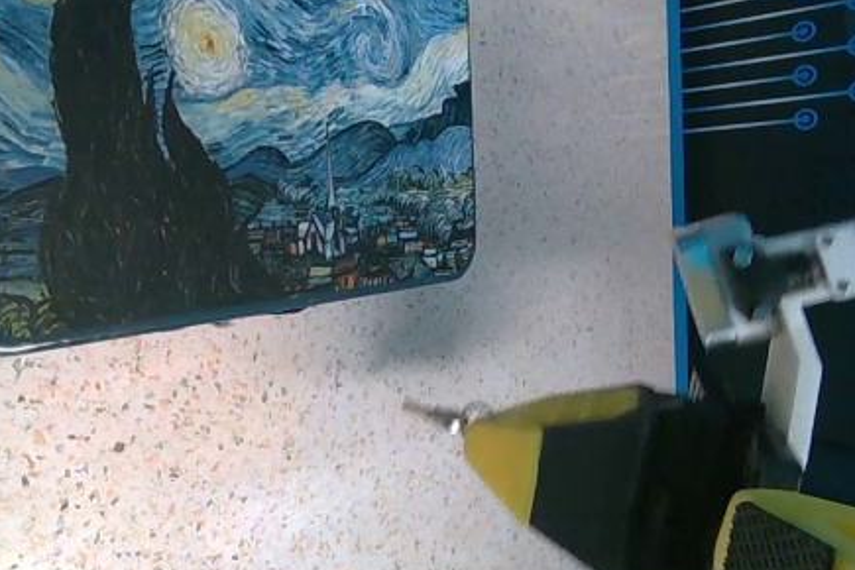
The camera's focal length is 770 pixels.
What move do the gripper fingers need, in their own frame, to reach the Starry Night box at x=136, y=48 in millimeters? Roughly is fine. left by 41; up by 38; forward by 87
